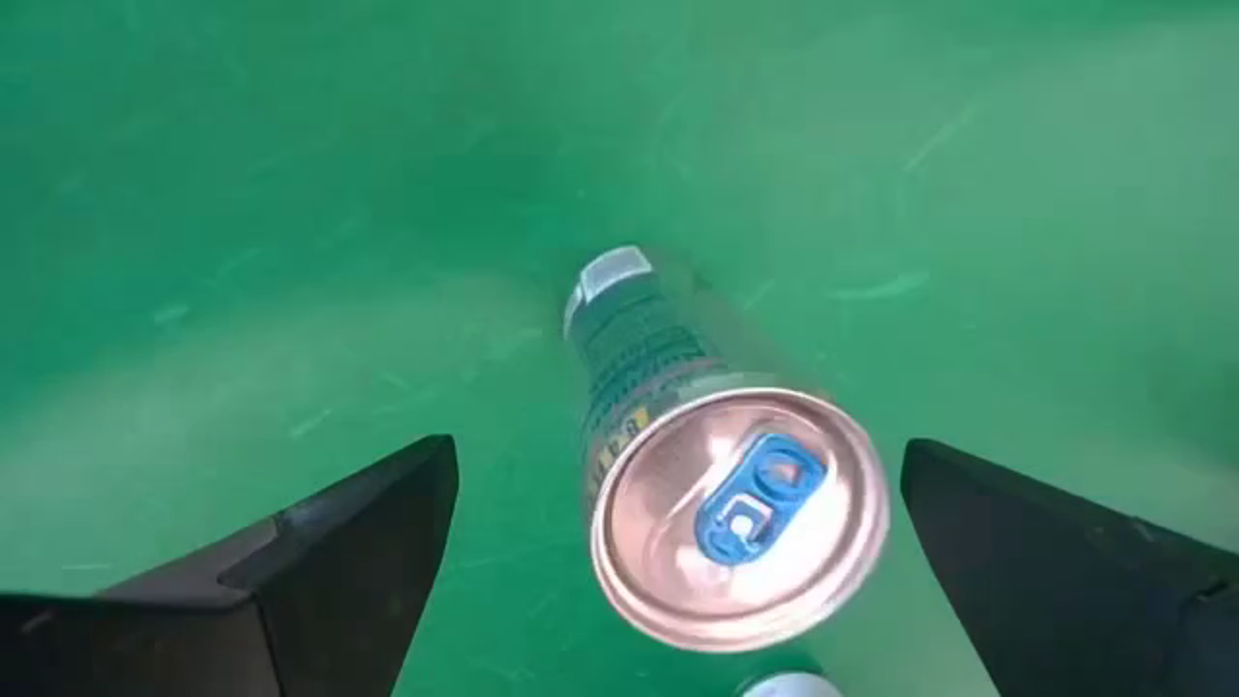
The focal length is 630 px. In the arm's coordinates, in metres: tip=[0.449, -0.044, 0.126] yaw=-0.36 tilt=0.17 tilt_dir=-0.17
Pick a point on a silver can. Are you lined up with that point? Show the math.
Silver can: at (726, 508)
Where the gripper would land: (682, 464)
Error right in the picture ≈ 0.007 m
Error up in the picture ≈ -0.007 m
Picture right, in the arm's axes = (cos(yaw), sin(yaw)) = (cos(-0.36), sin(-0.36)) = (0.936, -0.352)
Picture up, in the arm's axes = (-sin(yaw), cos(yaw)) = (0.352, 0.936)
Move = error right × picture right + error up × picture up = 0.007 × (0.936, -0.352) + (-0.007) × (0.352, 0.936) = (0.004, -0.009) m
New position = tip + move = (0.449, -0.044) + (0.004, -0.009) = (0.453, -0.053) m
Distance to move = √(0.004² + (-0.009)²) = 0.010 m
Lined up (within 0.02 m)? 0.010 < 0.02, so yes
